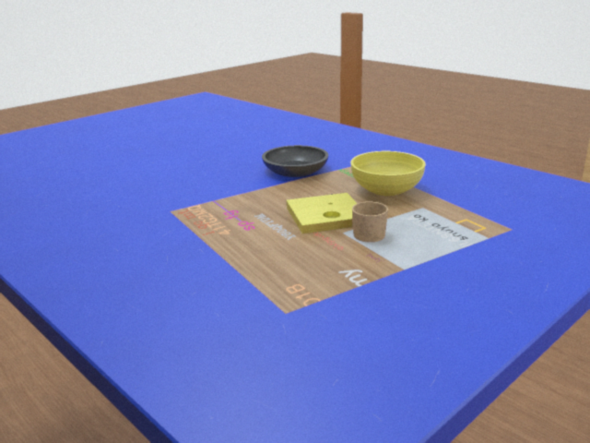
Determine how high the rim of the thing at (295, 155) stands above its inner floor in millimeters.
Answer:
20
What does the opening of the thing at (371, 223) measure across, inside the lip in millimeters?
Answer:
39
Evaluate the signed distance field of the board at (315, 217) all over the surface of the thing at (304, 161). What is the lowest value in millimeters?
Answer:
89
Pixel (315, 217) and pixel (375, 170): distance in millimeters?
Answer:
174
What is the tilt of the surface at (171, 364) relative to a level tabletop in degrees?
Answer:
0
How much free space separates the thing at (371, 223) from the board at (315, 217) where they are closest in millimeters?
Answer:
8
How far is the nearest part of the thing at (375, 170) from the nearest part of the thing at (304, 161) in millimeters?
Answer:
58
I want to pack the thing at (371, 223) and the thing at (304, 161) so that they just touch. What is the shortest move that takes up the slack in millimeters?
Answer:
178
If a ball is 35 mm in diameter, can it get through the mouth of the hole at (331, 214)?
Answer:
no
